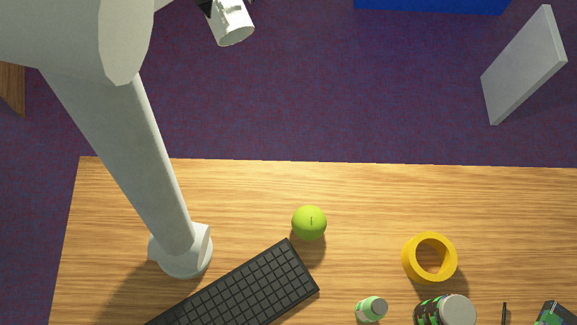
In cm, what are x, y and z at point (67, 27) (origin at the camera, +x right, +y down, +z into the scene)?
(-12.8, -7.8, 25.3)

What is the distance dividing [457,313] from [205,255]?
0.490 metres

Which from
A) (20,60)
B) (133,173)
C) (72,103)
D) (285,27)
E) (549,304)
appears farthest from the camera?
(285,27)

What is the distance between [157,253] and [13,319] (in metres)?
1.220

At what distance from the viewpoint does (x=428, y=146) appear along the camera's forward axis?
2.091m

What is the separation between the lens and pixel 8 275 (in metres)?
1.697

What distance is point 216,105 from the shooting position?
6.817 ft

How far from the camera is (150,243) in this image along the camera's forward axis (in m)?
0.806

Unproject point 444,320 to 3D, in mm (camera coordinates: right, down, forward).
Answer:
(276, 279, 781)

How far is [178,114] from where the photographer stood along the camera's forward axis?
6.696ft

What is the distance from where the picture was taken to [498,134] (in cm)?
215.2

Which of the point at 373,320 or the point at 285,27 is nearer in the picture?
the point at 373,320

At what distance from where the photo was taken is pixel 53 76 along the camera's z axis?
0.311 meters

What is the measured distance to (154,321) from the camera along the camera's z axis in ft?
2.817

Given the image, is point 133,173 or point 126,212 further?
point 126,212

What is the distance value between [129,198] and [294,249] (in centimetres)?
47.1

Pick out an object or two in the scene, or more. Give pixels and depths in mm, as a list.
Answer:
- jar [445,316]: 782 mm
- bottle [371,309]: 819 mm

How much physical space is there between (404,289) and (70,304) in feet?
2.251
